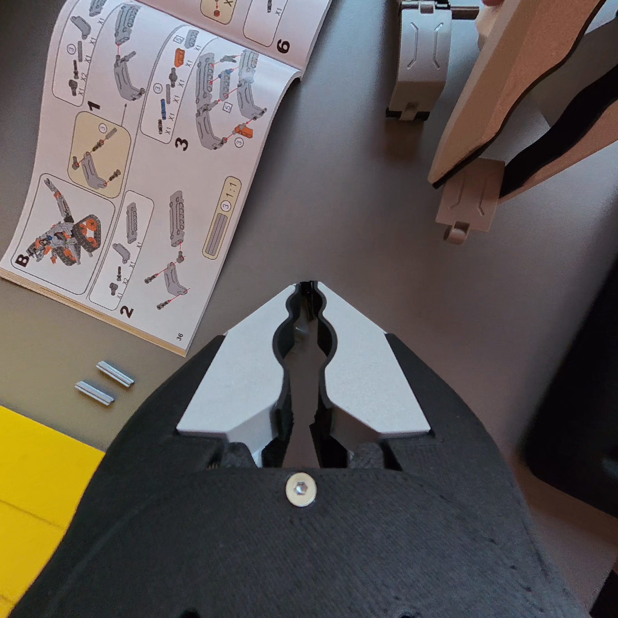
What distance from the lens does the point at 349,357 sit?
0.281 feet

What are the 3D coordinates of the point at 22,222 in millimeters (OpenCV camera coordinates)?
(-173, -52, 156)

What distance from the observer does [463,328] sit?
0.15 metres

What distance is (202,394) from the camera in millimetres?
74

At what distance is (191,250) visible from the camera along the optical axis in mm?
153

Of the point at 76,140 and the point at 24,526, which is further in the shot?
the point at 76,140

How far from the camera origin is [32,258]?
0.514 feet

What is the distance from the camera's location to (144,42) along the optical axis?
13.6cm

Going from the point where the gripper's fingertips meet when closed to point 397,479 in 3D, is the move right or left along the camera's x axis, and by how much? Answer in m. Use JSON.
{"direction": "right", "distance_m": 0.018}

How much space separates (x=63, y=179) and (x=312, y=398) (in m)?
0.20

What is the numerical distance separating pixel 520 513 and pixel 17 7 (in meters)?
0.32

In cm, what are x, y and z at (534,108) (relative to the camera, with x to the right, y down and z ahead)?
(13.0, -11.5, 15.0)

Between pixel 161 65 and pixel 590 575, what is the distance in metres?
0.38

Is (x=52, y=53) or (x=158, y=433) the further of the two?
(x=52, y=53)

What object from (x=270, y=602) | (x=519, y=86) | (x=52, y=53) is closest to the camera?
(x=270, y=602)

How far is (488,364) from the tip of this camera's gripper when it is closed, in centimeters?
11.7

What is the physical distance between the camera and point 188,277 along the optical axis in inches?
6.10

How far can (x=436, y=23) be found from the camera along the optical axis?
12.5 centimetres

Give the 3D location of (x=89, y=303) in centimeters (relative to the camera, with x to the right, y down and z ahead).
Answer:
(-13.2, -0.3, 15.6)

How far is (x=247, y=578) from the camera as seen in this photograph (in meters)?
0.04

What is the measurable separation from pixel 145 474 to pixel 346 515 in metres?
0.04

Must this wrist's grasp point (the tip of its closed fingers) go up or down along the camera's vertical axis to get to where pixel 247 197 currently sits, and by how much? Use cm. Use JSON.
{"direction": "up", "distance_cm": 5.3}

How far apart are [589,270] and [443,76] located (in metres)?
0.14

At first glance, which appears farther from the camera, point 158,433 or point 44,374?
point 44,374

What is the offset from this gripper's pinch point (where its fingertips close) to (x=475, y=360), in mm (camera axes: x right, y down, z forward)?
(100, 45, 1)

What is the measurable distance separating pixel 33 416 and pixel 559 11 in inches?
11.81

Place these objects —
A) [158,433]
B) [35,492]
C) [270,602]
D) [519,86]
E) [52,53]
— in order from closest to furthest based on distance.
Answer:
[270,602] < [158,433] < [519,86] < [35,492] < [52,53]
